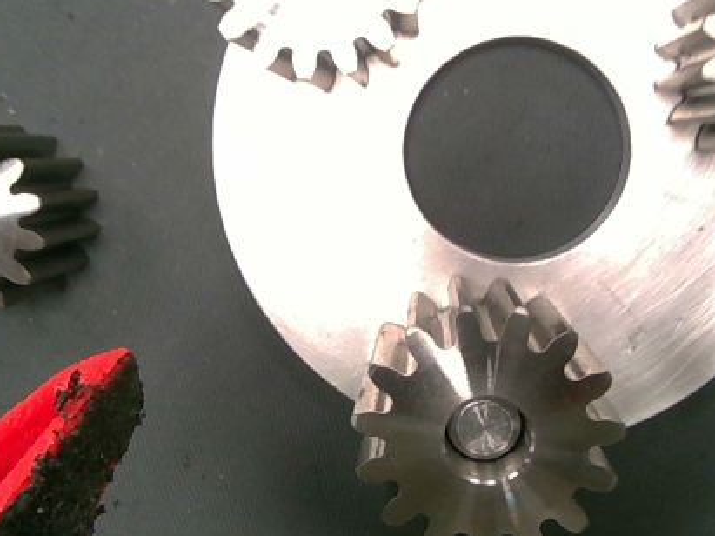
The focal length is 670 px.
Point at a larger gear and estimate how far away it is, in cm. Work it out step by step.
Location: (479, 415)
Endpoints: (365, 384), (607, 461)
Span in pixels = sqrt((607 - 365)^2 + (461 - 384)^2) = 254 px
Physical span: about 4.8 cm
Distance from the camera = focal length * physical span / span in pixels = 670 * 4.8 / 254 = 12.7 cm
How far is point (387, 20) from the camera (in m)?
0.13
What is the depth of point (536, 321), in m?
0.13
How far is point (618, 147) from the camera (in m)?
0.15
